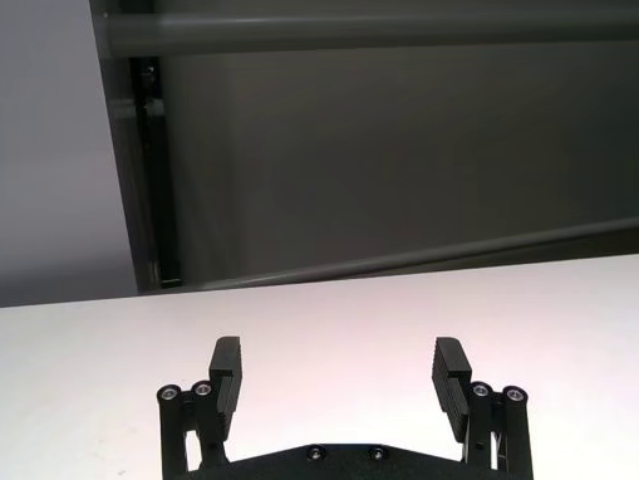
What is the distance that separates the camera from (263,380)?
338 millimetres

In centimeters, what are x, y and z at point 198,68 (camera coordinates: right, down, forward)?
(-19.6, -27.9, 78.4)

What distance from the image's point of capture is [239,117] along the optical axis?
0.819 metres

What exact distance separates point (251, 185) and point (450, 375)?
2.450ft

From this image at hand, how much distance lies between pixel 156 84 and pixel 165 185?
0.573ft

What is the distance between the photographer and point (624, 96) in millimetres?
992

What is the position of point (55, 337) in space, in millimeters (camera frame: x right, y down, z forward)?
(-211, 78, 391)

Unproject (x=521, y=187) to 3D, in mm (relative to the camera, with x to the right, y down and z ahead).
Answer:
(415, -108, 1010)

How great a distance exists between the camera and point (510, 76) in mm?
905

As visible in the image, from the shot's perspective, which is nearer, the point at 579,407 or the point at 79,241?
the point at 579,407

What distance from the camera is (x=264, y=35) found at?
1.911 feet

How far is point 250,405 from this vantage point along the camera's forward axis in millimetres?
317

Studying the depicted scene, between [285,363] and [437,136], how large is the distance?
0.673 meters

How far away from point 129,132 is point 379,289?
1.367ft

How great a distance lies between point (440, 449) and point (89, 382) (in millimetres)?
235

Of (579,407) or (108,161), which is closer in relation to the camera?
(579,407)

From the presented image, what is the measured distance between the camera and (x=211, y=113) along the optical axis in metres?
0.813

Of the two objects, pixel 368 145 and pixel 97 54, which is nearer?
pixel 97 54

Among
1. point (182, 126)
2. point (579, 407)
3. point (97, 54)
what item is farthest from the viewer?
point (182, 126)

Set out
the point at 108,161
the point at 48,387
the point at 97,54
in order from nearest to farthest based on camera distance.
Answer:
the point at 48,387
the point at 97,54
the point at 108,161

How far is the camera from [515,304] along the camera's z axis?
42.0 centimetres

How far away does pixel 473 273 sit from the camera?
47.4 centimetres

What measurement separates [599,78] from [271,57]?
2.146ft
